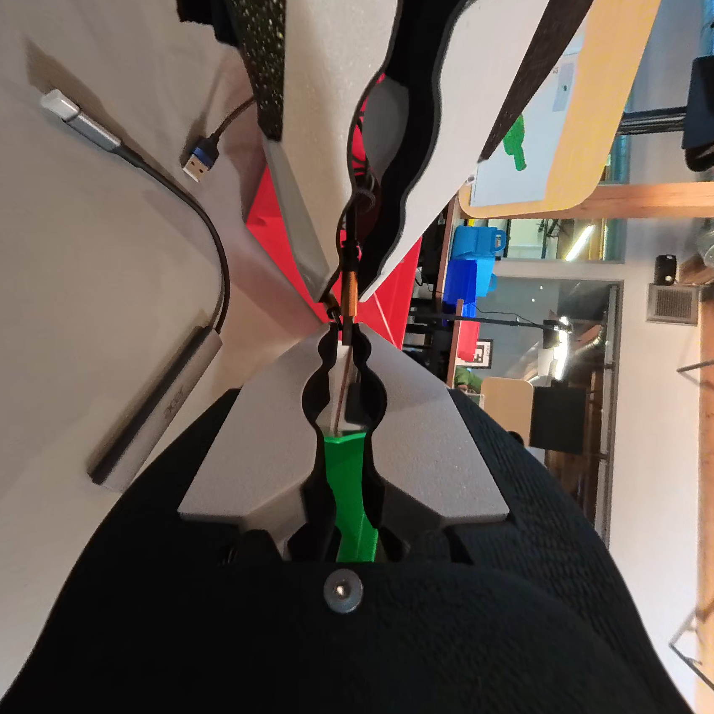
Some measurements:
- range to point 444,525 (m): 0.063
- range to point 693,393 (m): 3.313
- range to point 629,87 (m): 0.512
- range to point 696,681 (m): 2.932
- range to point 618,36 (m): 0.475
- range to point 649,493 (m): 3.266
